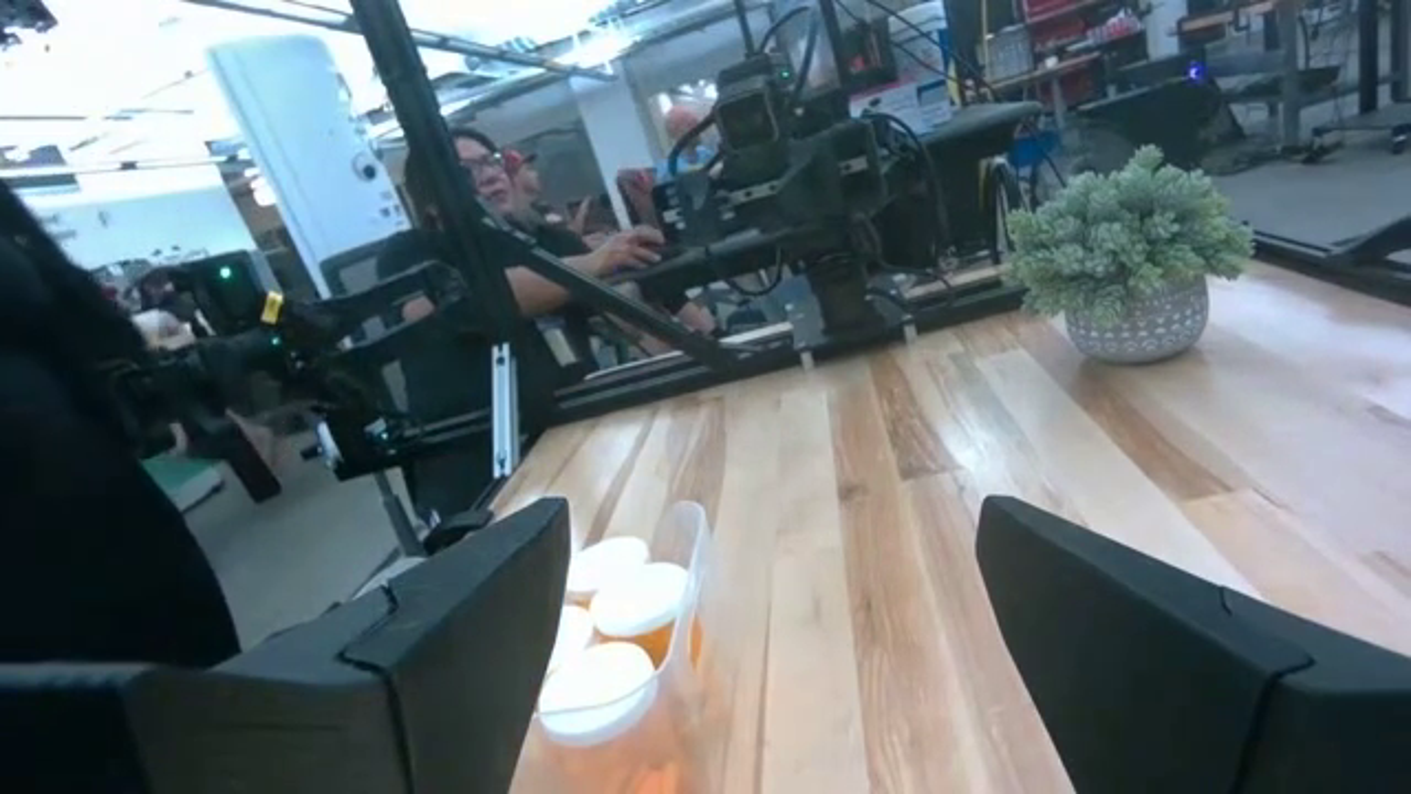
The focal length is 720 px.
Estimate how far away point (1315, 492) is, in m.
0.348
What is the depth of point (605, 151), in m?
4.313
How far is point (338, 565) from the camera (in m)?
2.769
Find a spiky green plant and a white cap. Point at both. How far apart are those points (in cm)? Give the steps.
Spiky green plant: at (1134, 230), depth ~ 45.1 cm
White cap: at (600, 691), depth ~ 26.6 cm
Difference across the image ~ 37.9 cm
Depth difference = 45.1 - 26.6 = 18.5 cm
Total distance = sqrt(difference across the image**2 + depth difference**2) = sqrt(37.9**2 + 18.5**2) = 42.2 cm
